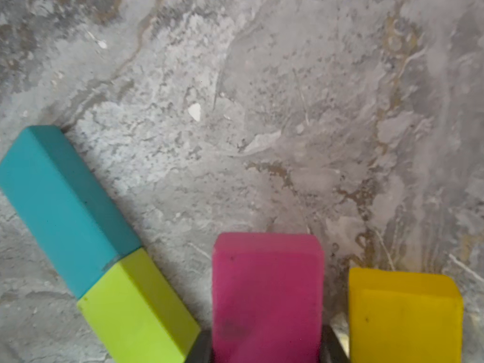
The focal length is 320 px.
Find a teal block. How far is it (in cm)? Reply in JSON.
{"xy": [83, 233], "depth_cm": 11.9}
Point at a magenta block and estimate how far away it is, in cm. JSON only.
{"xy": [268, 268], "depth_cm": 7.9}
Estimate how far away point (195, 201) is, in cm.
12.1
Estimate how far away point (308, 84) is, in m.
0.105
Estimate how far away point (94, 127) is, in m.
0.130
